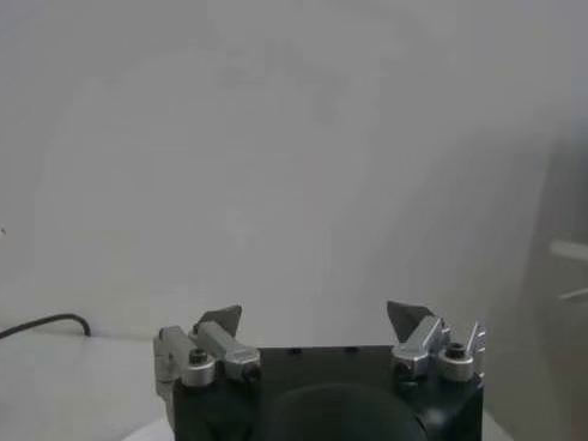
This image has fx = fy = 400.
Query: What is the distance between the camera and the spot at pixel (141, 18)? Tell me briefly.
Result: About 49.6 centimetres from the camera.
Query: From the camera's point of view, is the spot at pixel (417, 354) or the spot at pixel (76, 191) farther away? Tell me briefly.
Result: The spot at pixel (76, 191) sits farther back.
Query: Please tell me whether the spot at pixel (68, 408) or the spot at pixel (343, 215) is farther from the camera. Tell me briefly.
Result: The spot at pixel (343, 215) is the more distant one.
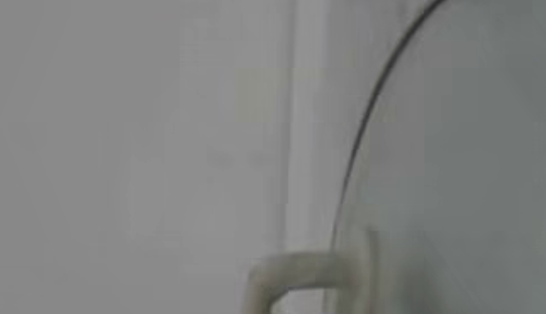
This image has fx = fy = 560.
Query: What is the distance between the camera and the spot at pixel (11, 197)? Tell me briefly.
Result: About 52.2 centimetres from the camera.
Query: From the camera's point of view, is the spot at pixel (433, 82) or the spot at pixel (473, 97) farther away? Tell me briefly.
Result: The spot at pixel (433, 82) sits farther back.
Query: Please tell me whether the spot at pixel (53, 155) or the spot at pixel (377, 117) is farther from the camera. Tell me briefly.
Result: The spot at pixel (53, 155) is the more distant one.
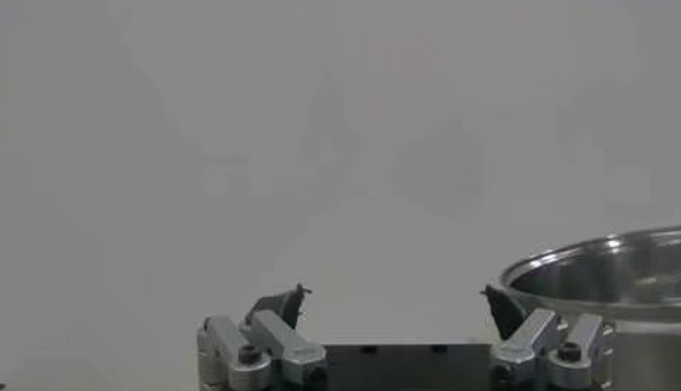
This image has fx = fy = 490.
Query: What is the distance between the camera and the spot at pixel (474, 162)? Tell me briefly.
Result: About 67.5 centimetres from the camera.
Query: From the camera's point of view, is the spot at pixel (649, 121) or the spot at pixel (312, 384) farther away? Tell me briefly.
Result: The spot at pixel (649, 121) sits farther back.
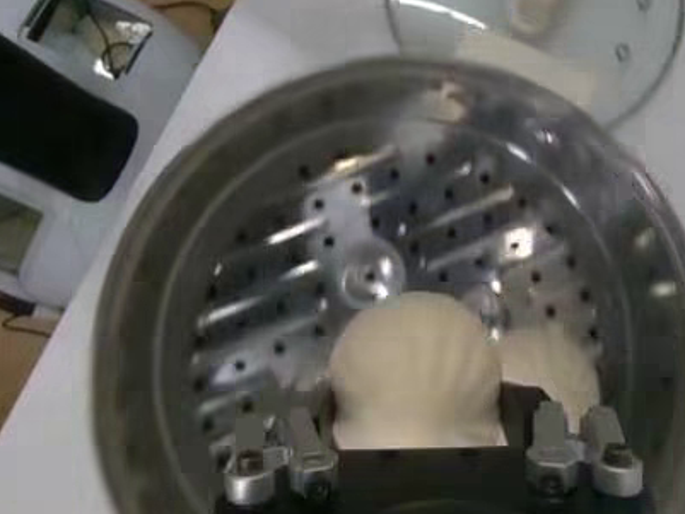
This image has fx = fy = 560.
Query: What is the distance between the camera and the steamer at (127, 347)? Tell me briefly.
Result: About 28.4 centimetres from the camera.
Query: From the camera's point of view, is the spot at pixel (176, 62) or the spot at pixel (171, 12) farther away? Tell me briefly.
Result: The spot at pixel (171, 12) sits farther back.
